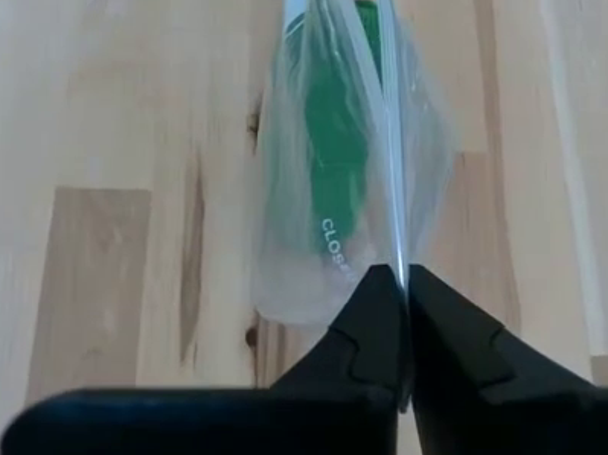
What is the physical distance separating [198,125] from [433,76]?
0.133 metres

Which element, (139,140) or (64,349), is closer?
(64,349)

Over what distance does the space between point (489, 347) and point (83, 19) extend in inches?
10.97

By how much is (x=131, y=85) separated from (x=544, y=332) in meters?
0.247

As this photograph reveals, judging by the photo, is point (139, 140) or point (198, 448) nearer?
point (198, 448)

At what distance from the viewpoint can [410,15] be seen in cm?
28.3

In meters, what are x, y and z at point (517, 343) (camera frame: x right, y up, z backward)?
(0.031, -0.017, -0.069)

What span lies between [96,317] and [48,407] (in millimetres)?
214

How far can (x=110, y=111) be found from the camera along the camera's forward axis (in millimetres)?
259

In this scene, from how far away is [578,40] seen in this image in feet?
0.942

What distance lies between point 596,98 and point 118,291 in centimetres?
28.4

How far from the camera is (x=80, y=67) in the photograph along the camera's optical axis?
10.38 inches

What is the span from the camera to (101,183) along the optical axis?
0.821 ft

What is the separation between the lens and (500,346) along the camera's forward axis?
0.067 metres

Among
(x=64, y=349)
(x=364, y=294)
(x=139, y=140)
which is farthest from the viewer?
(x=139, y=140)

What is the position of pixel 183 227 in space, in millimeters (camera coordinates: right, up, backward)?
(-57, 0, -247)

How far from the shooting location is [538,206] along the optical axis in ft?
0.854

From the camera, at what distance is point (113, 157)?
9.98 inches

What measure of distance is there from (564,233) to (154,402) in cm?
26.8

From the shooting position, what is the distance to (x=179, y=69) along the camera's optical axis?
267 millimetres

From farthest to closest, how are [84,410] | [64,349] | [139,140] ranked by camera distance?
1. [139,140]
2. [64,349]
3. [84,410]

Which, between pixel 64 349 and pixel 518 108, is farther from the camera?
pixel 518 108

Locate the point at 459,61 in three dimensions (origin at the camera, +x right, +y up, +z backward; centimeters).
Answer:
(9.1, 9.7, -27.9)
